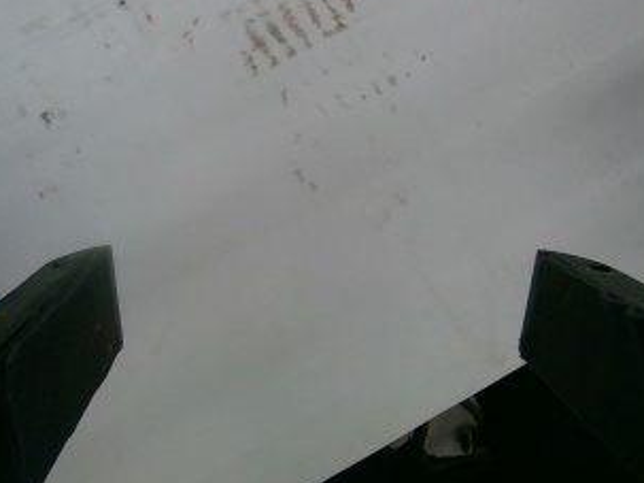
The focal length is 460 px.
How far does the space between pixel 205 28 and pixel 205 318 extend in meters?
0.183

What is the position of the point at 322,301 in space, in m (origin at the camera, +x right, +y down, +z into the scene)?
(-0.001, 0.040, 0.312)

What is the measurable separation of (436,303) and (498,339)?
0.179 feet

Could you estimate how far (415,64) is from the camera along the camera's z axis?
312 mm

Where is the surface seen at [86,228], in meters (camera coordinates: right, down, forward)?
(-0.146, -0.008, 0.271)

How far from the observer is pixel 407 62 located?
0.311m

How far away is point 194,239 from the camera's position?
28.7 cm

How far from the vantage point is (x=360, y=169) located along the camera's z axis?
309 millimetres

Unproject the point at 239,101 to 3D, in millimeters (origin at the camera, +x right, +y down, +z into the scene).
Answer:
(-53, -89, 286)

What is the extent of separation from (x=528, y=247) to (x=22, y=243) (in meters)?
0.337

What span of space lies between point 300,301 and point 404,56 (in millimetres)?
176

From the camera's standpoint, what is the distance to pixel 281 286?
0.304 m

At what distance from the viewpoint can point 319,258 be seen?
0.309 m

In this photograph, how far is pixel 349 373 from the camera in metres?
0.321

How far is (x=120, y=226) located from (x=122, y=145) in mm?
50

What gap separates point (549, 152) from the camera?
1.116ft

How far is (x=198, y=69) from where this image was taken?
0.278m

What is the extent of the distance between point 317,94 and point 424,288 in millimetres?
149
